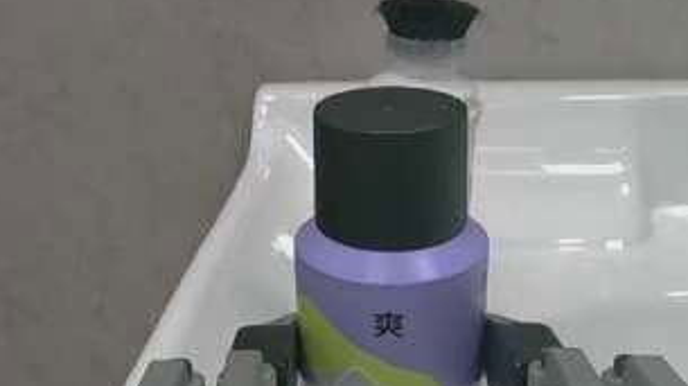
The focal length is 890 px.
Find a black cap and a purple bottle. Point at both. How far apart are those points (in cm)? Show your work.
Black cap: pixel (420, 16), depth ≈ 27.9 cm
Purple bottle: pixel (391, 253), depth ≈ 18.7 cm
Difference across the image ≈ 6.4 cm
Depth difference = 27.9 - 18.7 = 9.2 cm
Straight-line distance = √(difference across the image² + depth difference²) = √(6.4² + 9.2²) = 11.2 cm
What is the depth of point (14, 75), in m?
0.535
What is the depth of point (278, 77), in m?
0.524
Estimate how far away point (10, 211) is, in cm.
56.2
